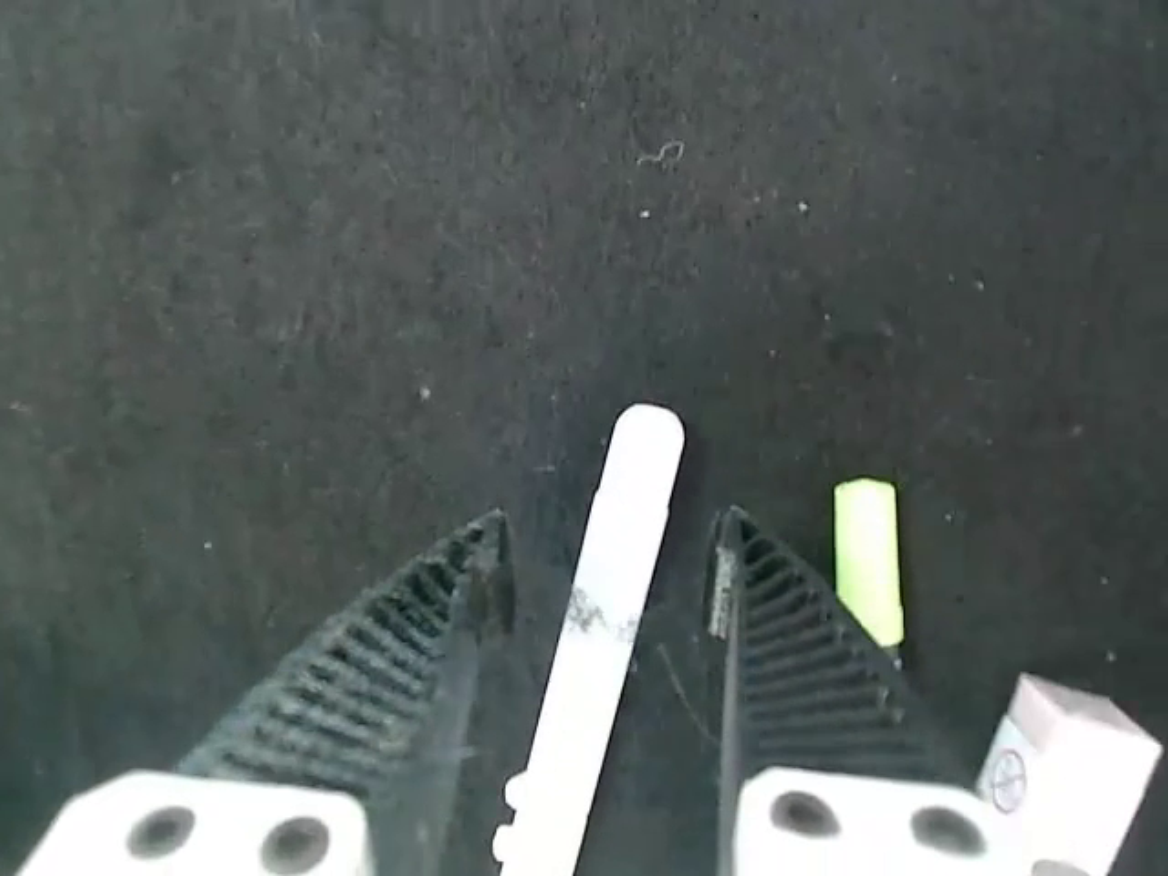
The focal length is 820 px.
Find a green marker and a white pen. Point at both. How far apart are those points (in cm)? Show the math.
Green marker: pixel (865, 555), depth ≈ 14.0 cm
White pen: pixel (612, 586), depth ≈ 14.4 cm
Difference in the image plane ≈ 4.3 cm
Depth difference = 14.4 - 14.0 = 0.4 cm
Total distance = sqrt(difference in the image plane^2 + depth difference^2) = sqrt(4.3^2 + 0.4^2) = 4.3 cm
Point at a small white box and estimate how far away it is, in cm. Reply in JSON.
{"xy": [1063, 749], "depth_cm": 13.4}
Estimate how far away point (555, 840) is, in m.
0.148
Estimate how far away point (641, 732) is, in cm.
15.2
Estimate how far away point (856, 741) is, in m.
0.089
